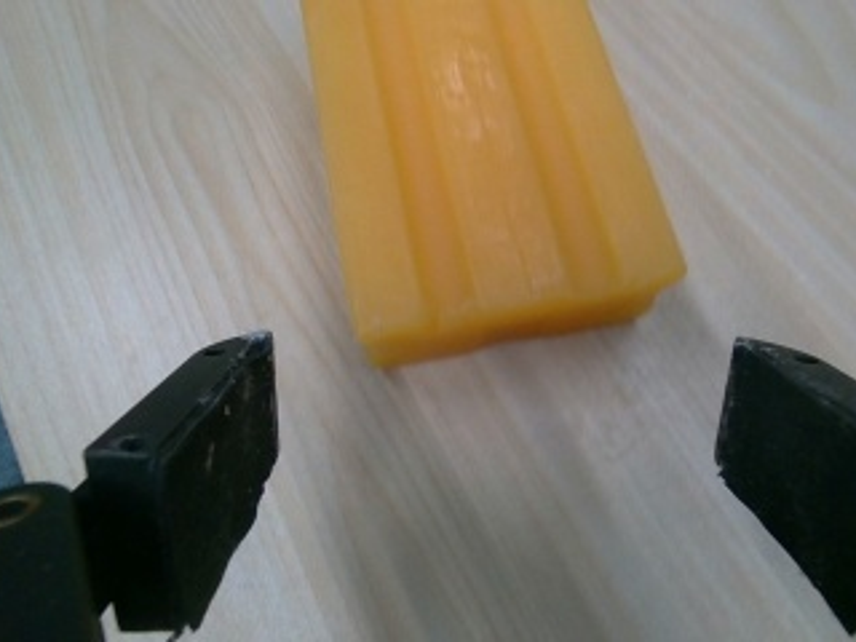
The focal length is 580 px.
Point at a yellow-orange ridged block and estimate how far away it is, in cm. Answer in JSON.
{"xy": [501, 223], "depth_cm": 12.7}
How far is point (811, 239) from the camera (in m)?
0.156
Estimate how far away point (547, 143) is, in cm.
13.3
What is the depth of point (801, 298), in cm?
15.0
